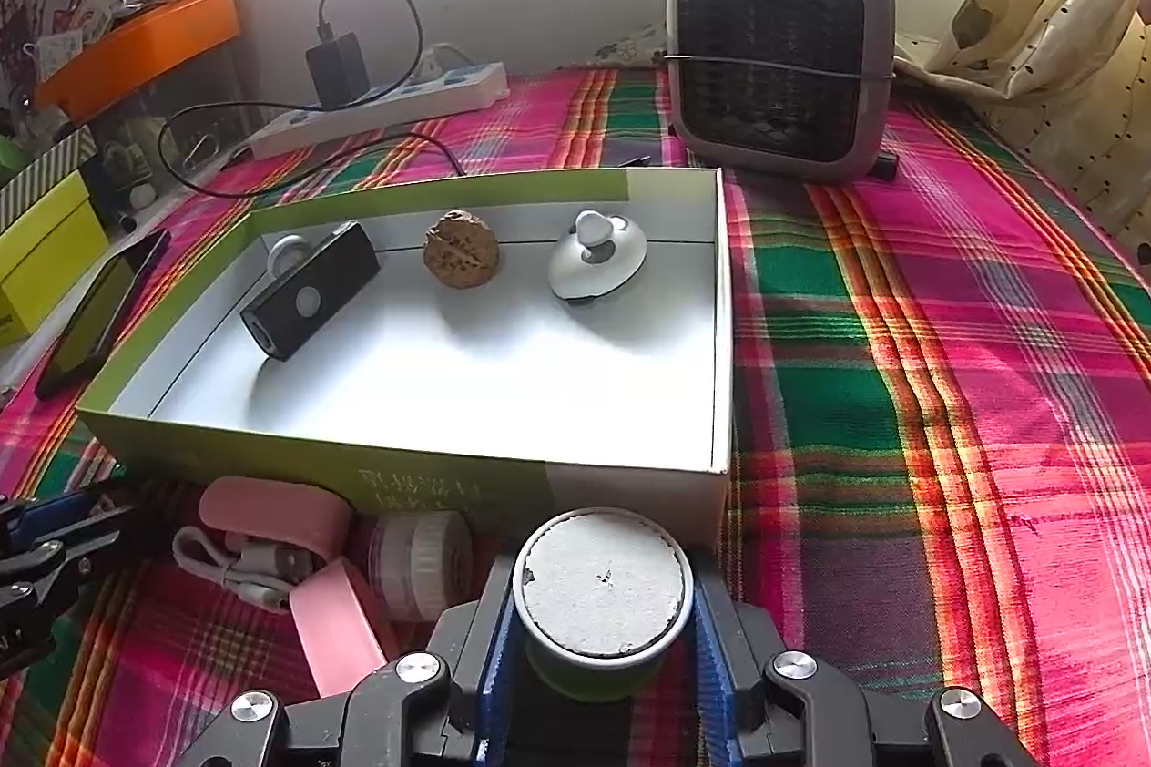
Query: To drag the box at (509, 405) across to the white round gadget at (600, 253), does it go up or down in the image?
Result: up
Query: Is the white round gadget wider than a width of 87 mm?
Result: No
